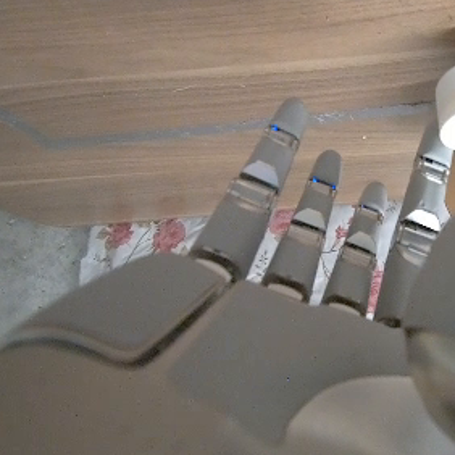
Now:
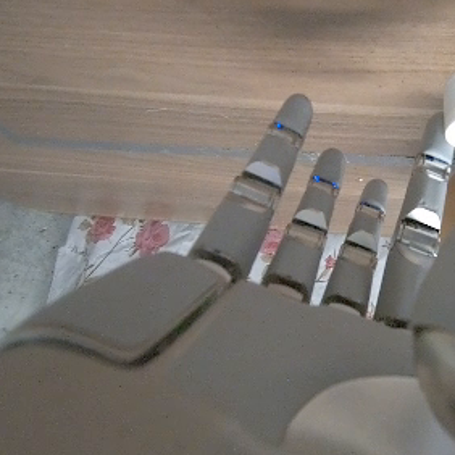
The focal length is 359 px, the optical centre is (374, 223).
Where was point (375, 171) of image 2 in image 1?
[377, 125]
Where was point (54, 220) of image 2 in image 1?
[70, 236]
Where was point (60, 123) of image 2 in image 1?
[91, 118]
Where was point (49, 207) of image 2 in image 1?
[66, 221]
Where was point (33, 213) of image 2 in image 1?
[51, 230]
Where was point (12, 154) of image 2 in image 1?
[40, 161]
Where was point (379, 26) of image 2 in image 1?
out of view
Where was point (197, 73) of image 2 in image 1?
[220, 43]
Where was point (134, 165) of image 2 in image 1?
[155, 155]
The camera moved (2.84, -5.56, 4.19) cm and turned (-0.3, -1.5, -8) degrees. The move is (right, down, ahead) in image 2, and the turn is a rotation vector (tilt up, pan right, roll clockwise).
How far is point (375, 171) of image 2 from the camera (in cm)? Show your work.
Match in image 1: (377, 125)
Lens distortion: small, but non-square pixels can throw off triangulation
Depth ≈ 38.1 cm
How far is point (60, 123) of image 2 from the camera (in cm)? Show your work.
Match in image 1: (91, 118)
Lens distortion: small, but non-square pixels can throw off triangulation
Depth ≈ 33.8 cm
